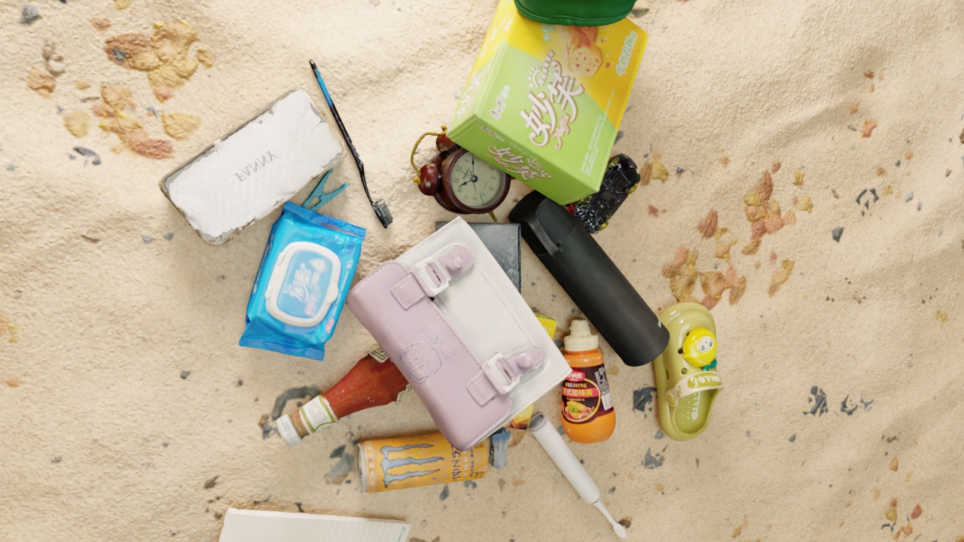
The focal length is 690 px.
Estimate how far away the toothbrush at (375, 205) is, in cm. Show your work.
Opposite edges: (309, 62), (390, 224)
Real size parallel to the image plane ≈ 19.1 cm
Apparent size = √((390 - 309)² + (224 - 62)²) = 181 px
Distance from the camera = focal length × real size / apparent size = 690 × 19.1 / 181 = 72.8 cm
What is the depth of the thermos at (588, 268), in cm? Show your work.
Opposite edges: (524, 197), (655, 358)
Real size parallel to the image plane ≈ 24.3 cm
Apparent size = √((655 - 524)² + (358 - 197)²) = 208 px
Distance from the camera = focal length × real size / apparent size = 690 × 24.3 / 208 = 80.6 cm
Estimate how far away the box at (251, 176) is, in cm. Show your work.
Opposite edges: (185, 219), (327, 122)
Real size parallel to the image plane ≈ 17.0 cm
Apparent size = √((327 - 185)² + (219 - 122)²) = 172 px
Distance from the camera = focal length × real size / apparent size = 690 × 17.0 / 172 = 68.2 cm
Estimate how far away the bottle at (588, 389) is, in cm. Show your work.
Opposite edges: (587, 320), (586, 443)
Real size parallel to the image plane ≈ 15.0 cm
Apparent size = √((587 - 586)² + (443 - 320)²) = 123 px
Distance from the camera = focal length × real size / apparent size = 690 × 15.0 / 123 = 84.1 cm
